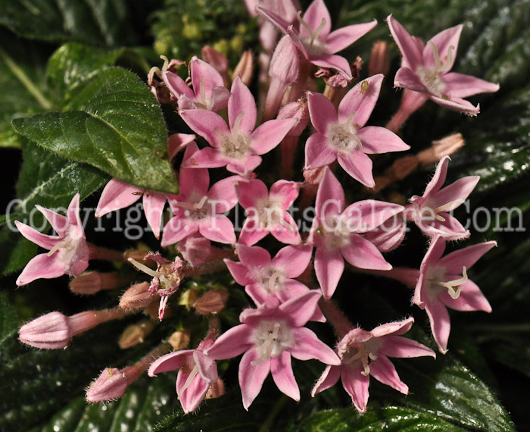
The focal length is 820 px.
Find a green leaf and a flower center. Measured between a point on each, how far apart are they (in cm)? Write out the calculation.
Green leaf: at (110, 131), depth ≈ 7.7 cm
Flower center: at (271, 339), depth ≈ 7.7 cm
Offset in the image plane ≈ 2.5 cm
Depth offset = 7.7 − 7.7 = 0.0 cm
Total distance = √(offset in the image plane² + depth offset²) = √(2.5² + 0.0²) = 2.5 cm
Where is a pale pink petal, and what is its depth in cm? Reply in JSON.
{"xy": [252, 376], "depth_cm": 7.8}
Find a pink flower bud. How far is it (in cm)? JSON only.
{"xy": [46, 332], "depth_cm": 7.9}
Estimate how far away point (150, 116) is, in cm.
7.7
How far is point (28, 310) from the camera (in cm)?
10.0
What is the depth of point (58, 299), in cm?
10.3
